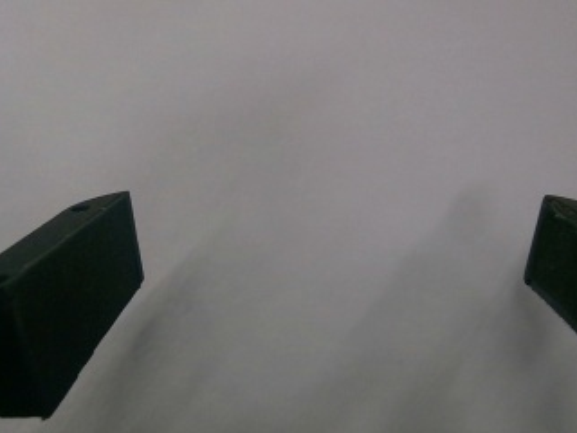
What is the range offset of the spot at pixel (x=148, y=49) behind the spot at pixel (x=572, y=278)? (Unit: inches) A rough figure will do. 3 inches
depth of the spot at pixel (x=193, y=51)
(Unit: inches) A rough figure will do. 6 inches
Judging from the image, how far is the spot at pixel (x=516, y=388) from the spot at pixel (x=170, y=204)? (Unit: inches) A rough figure will do. 4 inches
